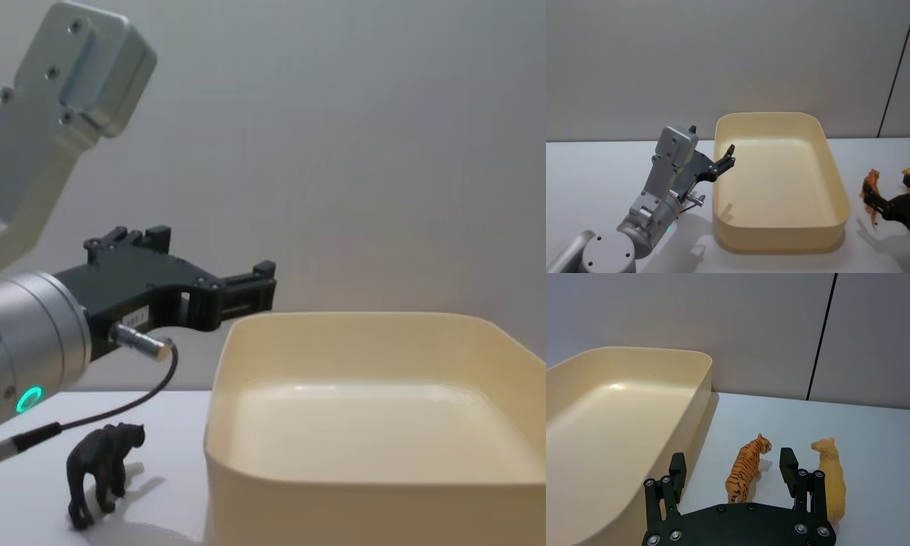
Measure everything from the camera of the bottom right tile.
**How far does the surface at (565,493) sit from the surface at (768,287) in centimeters? Don't use digits.**
forty centimetres

**Find the real distance, not the image one, between the surface at (639,468) and the surface at (604,287). [centimeters] Don't use digits.**
thirty-two centimetres

**Tell me whether the surface at (604,287) is closer to the camera than the surface at (639,468). Reply YES or NO.**
NO

**How far back from the lens is the surface at (559,442) in centimeters? Don't use digits.**
thirty-four centimetres

